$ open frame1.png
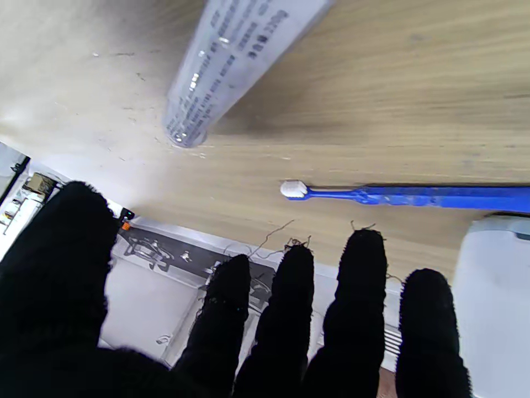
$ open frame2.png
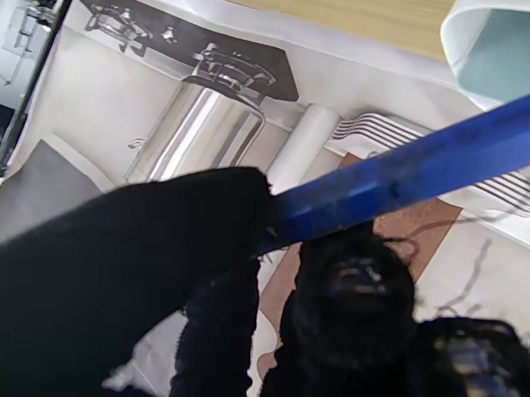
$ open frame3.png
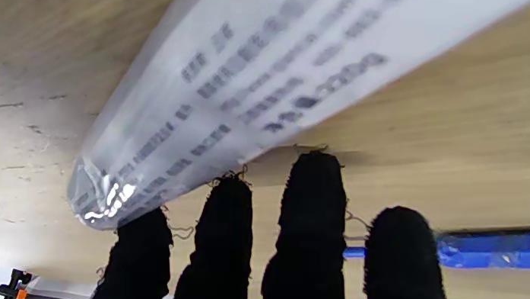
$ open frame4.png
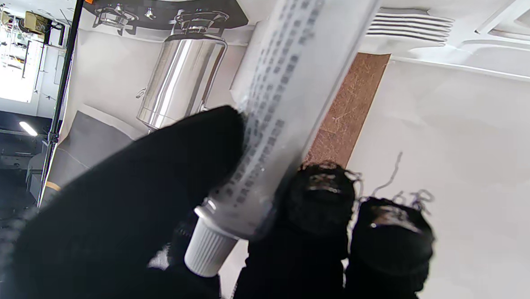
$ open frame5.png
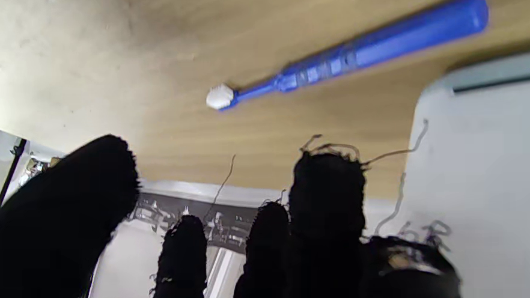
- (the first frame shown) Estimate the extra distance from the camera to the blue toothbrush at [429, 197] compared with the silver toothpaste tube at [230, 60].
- Around 0.075 m.
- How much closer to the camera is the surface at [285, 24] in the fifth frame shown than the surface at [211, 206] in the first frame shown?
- 0.323 m.
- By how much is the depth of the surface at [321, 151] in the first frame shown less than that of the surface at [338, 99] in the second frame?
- 0.333 m.
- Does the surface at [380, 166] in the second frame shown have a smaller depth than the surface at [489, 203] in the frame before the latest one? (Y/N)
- Y.
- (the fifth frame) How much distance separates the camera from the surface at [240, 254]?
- Around 0.690 m.
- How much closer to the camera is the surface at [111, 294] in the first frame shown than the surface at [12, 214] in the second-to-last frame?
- 2.350 m.
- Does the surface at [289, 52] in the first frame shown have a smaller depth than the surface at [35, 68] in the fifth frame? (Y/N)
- Y.
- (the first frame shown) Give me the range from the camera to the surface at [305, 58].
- Around 0.149 m.
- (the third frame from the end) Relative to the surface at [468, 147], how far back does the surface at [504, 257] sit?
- Around 0.052 m.
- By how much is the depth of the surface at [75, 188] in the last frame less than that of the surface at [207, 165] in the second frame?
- 0.576 m.
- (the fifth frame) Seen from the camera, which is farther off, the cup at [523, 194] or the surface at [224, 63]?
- The surface at [224, 63].
